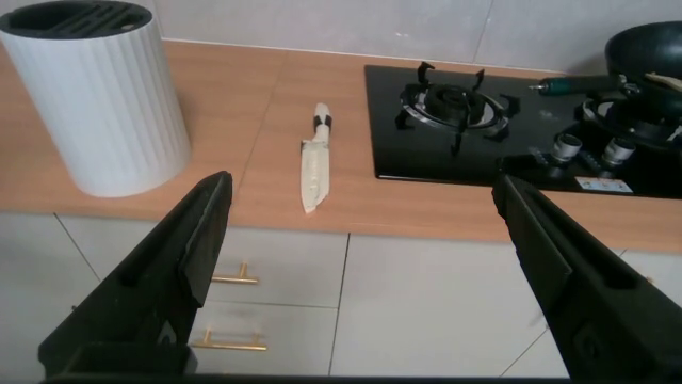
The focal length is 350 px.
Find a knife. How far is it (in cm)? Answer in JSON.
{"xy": [315, 169], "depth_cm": 51.6}
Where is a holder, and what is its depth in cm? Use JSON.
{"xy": [96, 96], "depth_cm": 36.7}
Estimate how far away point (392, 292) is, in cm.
65.6
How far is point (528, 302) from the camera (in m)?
0.689
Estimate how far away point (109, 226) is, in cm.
49.4
